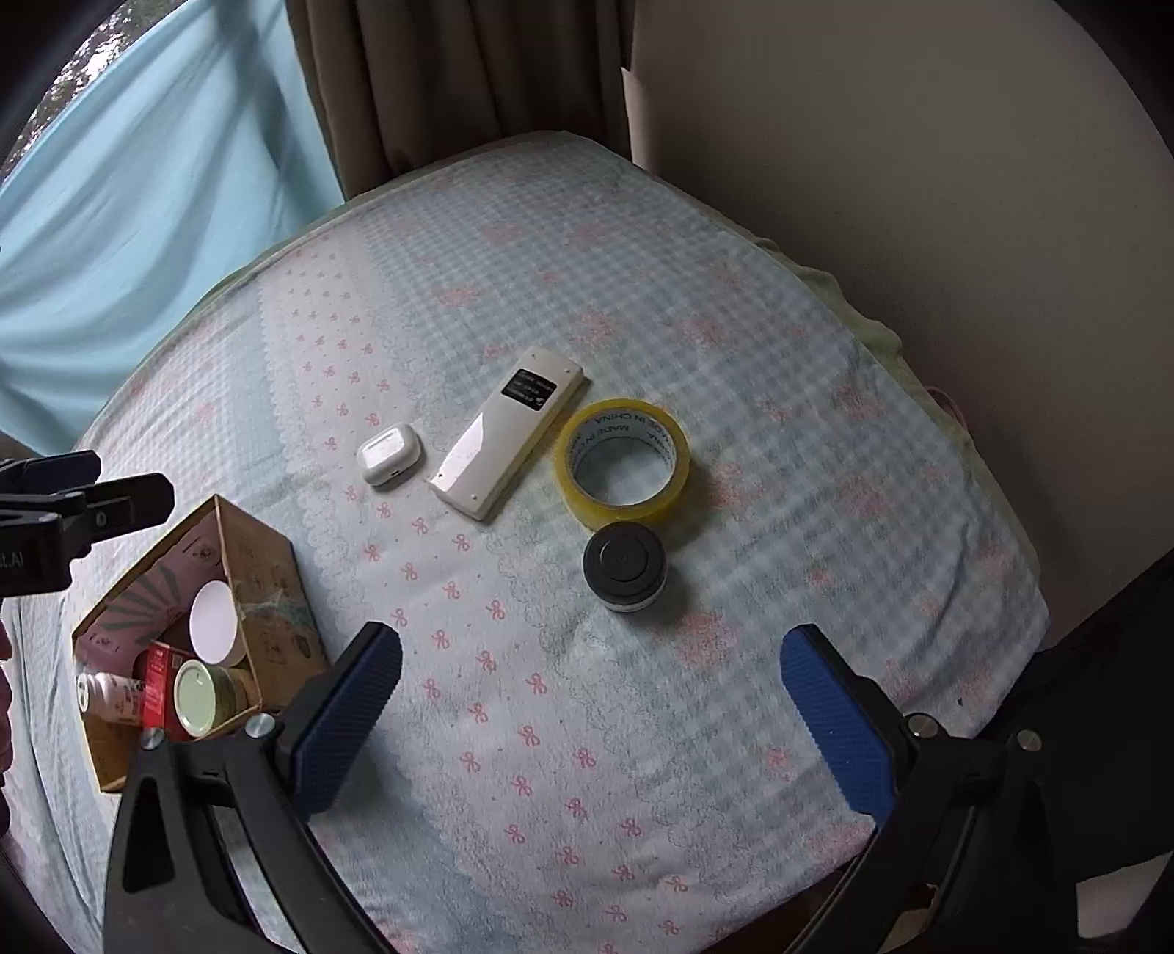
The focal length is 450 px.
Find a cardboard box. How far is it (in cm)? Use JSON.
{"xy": [283, 621], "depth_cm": 26.7}
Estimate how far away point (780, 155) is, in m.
0.479
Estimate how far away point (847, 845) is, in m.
0.211
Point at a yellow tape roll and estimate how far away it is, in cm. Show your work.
Position in the image: (613, 419)
Endpoints: (555, 470), (688, 454)
Size in the image = sqrt((688 - 555)^2 + (470 - 454)^2) = 134 px
True size ≈ 9.4 cm
Distance from the camera = focal length * true size / size in the image = 450 * 9.4 / 134 = 31.6 cm
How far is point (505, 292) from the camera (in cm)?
42.5
